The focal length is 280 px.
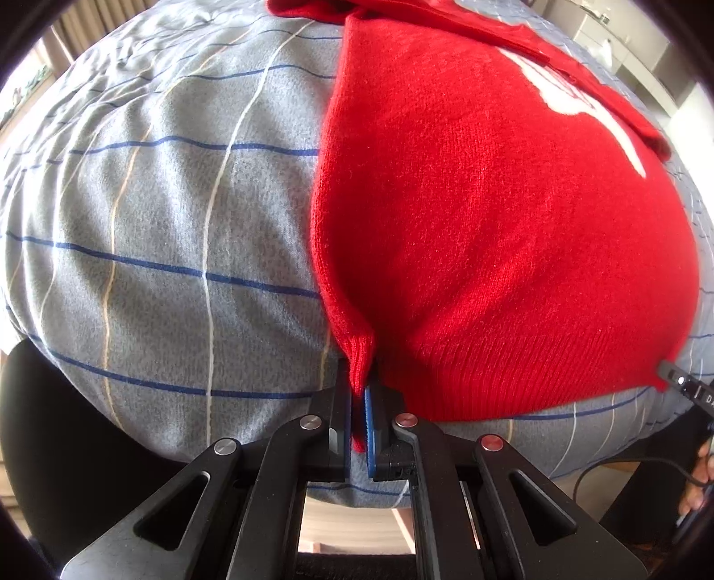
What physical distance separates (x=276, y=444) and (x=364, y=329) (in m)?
0.043

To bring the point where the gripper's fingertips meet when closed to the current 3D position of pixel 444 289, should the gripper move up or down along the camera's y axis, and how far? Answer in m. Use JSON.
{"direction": "up", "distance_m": 0.037}

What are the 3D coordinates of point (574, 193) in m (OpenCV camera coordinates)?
(0.094, -0.044, 0.083)

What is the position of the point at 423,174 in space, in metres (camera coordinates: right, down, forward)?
(0.024, -0.041, 0.085)

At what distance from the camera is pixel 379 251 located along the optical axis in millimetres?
87

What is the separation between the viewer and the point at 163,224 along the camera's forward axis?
76 millimetres

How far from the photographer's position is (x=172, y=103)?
0.084 metres

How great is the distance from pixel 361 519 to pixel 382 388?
0.733 m

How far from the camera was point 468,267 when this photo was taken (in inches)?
3.34

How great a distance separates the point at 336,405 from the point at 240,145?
0.095 m

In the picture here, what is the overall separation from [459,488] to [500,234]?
7.9cm

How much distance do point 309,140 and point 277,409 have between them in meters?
0.096

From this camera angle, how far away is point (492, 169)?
0.274 feet

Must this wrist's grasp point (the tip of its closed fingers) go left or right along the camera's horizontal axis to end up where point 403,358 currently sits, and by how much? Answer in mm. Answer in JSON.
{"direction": "right", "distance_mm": 18}

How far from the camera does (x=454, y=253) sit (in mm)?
85

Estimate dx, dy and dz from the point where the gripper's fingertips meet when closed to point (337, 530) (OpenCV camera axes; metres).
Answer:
(-0.042, 0.587, 0.407)

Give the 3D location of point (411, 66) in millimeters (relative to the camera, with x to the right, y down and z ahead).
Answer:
(26, -103, 89)

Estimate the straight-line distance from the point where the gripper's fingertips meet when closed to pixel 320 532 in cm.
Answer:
71.8

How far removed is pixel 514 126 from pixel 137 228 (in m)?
0.154

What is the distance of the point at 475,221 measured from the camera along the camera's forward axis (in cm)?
8.4

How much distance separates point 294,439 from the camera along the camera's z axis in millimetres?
64

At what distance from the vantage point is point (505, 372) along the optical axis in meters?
0.091
